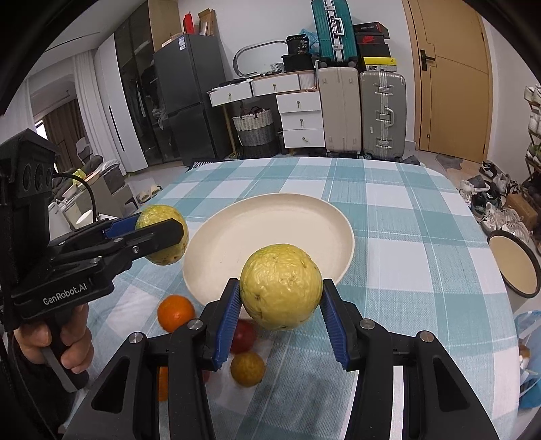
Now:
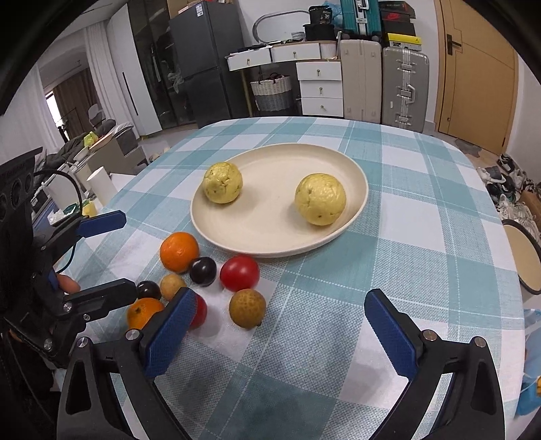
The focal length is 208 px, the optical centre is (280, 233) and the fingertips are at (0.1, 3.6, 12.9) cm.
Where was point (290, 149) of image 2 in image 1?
[275, 199]
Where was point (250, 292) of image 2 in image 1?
[249, 356]
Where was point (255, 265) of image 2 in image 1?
[251, 328]
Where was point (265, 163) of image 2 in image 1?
[252, 215]
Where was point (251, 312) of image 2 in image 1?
[252, 374]
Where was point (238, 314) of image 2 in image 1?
[239, 377]
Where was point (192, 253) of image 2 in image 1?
[189, 315]
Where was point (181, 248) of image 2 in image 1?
[178, 313]
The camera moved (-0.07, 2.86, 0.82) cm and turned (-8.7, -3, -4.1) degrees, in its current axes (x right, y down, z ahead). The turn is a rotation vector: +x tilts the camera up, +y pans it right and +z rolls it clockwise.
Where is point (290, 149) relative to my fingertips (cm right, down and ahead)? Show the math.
In image 1: (275, 199)
Lens distortion: too large to triangulate
Depth ~ 29.9 cm
Right of the camera ~ 1.6 cm
Down from the camera ~ -13.0 cm
Offset = (right, down, depth) - fingertips = (1.6, -13.0, 29.9) - (0.1, 3.6, 12.9) = (1.5, -16.6, 17.0) cm
Between the fingers? no
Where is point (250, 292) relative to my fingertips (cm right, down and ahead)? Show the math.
In image 1: (249, 356)
Lens distortion: too large to triangulate
Depth ~ 14.5 cm
Right of the camera = (x - centre x) * depth / focal length = (250 - 280) * 14.5 / 208 = -2.1 cm
Down from the camera = (y - centre y) * depth / focal length = (292 - 233) * 14.5 / 208 = 4.1 cm
Offset = (right, down, depth) - fingertips = (-2.1, 4.1, 14.5) - (0.1, 3.6, 12.9) = (-2.2, 0.5, 1.6) cm
Between the fingers? maybe
